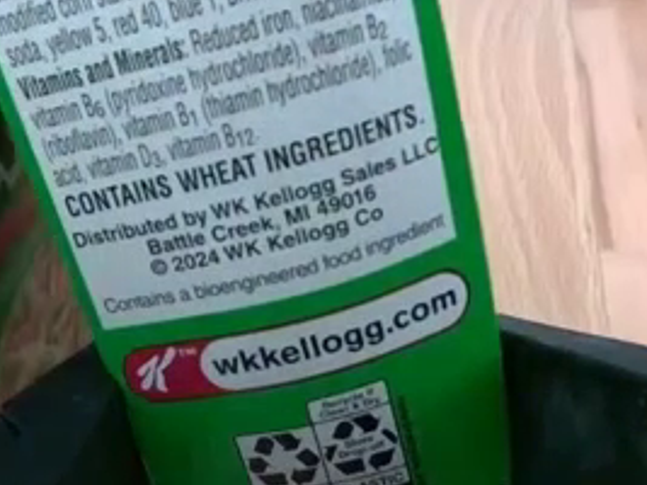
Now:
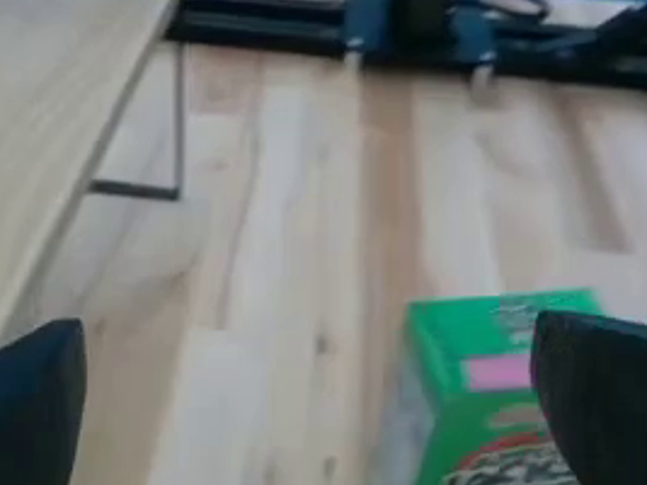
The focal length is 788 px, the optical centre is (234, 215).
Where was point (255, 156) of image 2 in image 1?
[585, 78]
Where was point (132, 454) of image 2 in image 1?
hidden
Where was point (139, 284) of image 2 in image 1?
hidden
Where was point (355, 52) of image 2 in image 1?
out of view
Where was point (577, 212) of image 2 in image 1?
out of view
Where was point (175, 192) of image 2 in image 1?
hidden
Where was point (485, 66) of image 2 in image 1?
out of view
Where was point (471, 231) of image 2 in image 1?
out of view
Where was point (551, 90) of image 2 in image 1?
out of view
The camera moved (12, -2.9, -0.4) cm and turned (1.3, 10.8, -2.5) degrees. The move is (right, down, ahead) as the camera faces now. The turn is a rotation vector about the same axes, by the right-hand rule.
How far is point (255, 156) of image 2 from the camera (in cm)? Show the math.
Match in image 1: (585, 78)
Lens distortion: small
With the camera's turn undone = (585, 78) rotated by (-1.3, -10.8, 2.5) degrees = (423, 116)
Disparity in x = 423 - 255 = 168 px
Pixels from centre = 423 - 234 = 189 px
Depth = (focal length * move right - pixels from centre * move ahead) / disparity = (788 * 12 - 189 * (-0.4)) / 168 = (9456 - (-75.6)) / 168 = 9531.6 / 168 = 56.7 cm
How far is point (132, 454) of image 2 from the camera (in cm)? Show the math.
Match in image 1: hidden, so can't triangulate
Depth ≈ 36.4 cm
